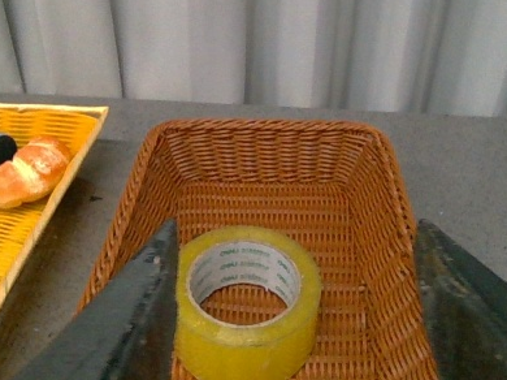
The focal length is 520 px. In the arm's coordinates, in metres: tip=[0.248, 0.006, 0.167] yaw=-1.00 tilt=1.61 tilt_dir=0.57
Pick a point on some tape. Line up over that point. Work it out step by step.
Tape: at (235, 357)
Going straight down, the gripper lands: below the picture
Offset right in the picture ≈ -0.018 m
Offset up in the picture ≈ 0.147 m
Picture right, in the arm's axes = (cos(yaw), sin(yaw)) = (cos(-1.00), sin(-1.00)) = (0.540, -0.841)
Picture up, in the arm's axes = (-sin(yaw), cos(yaw)) = (0.841, 0.540)
Move = offset right · picture right + offset up · picture up = -0.018 · (0.540, -0.841) + 0.147 · (0.841, 0.540) = (0.114, 0.095) m
Target = tip + move = (0.248, 0.006) + (0.114, 0.095) = (0.362, 0.101) m
Distance to move = √(0.114² + 0.095²) = 0.148 m
Lined up before the move (within 0.02 m)? 0.148 ≥ 0.02, so no
